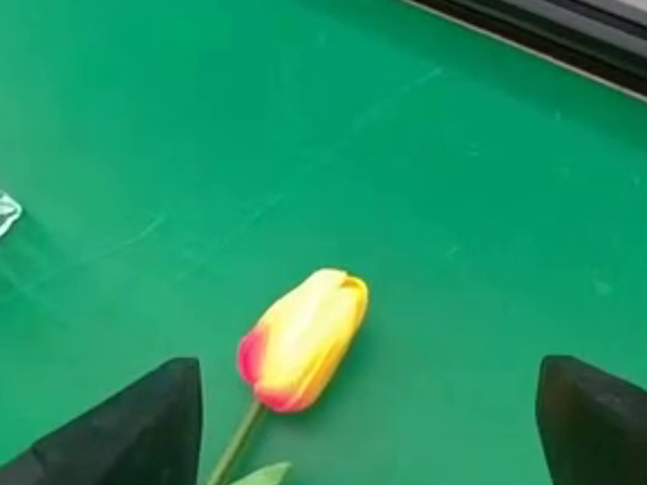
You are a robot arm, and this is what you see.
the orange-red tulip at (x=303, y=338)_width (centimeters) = 2.8
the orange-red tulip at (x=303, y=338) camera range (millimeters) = 227
